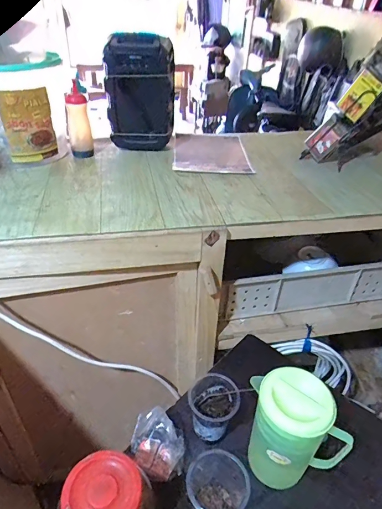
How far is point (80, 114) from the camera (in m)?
0.940
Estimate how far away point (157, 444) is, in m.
0.613
